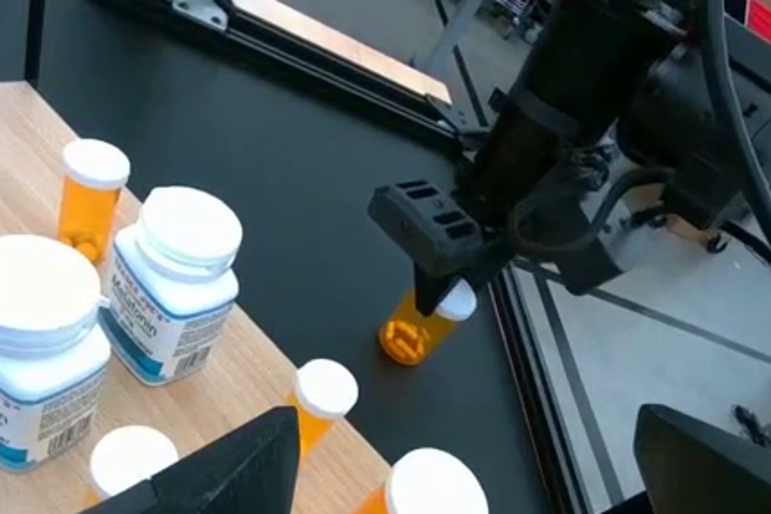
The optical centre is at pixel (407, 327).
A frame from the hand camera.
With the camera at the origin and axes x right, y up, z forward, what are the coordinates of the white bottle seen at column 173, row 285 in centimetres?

[-9.5, 1.7, 23.4]

